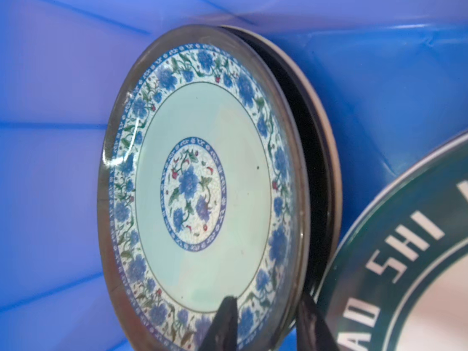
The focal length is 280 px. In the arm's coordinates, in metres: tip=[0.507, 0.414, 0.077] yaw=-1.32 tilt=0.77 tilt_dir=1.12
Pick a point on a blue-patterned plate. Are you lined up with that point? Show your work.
Blue-patterned plate: pixel (203, 182)
Where the gripper would land, going straight down: (278, 298)
Gap right in the image ≈ -0.053 m
Gap up in the image ≈ 0.035 m
Image right, in the arm's axes = (cos(yaw), sin(yaw)) = (cos(-1.32), sin(-1.32)) = (0.248, -0.969)
Image up, in the arm's axes = (-sin(yaw), cos(yaw)) = (0.969, 0.248)
Move = gap right × image right + gap up × image up = -0.053 × (0.248, -0.969) + 0.035 × (0.969, 0.248) = (0.021, 0.060) m
Goal = tip + move = (0.507, 0.414) + (0.021, 0.060) = (0.528, 0.474) m
Distance to move = √(0.021² + 0.060²) = 0.064 m
Lined up (within 0.02 m)? 0.064 ≥ 0.02, so no
